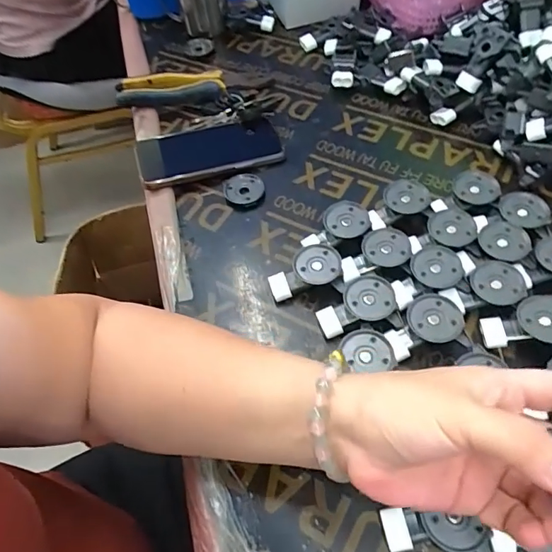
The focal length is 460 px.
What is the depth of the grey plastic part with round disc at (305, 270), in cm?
42.5
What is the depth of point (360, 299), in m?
0.389
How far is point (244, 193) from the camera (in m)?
0.493
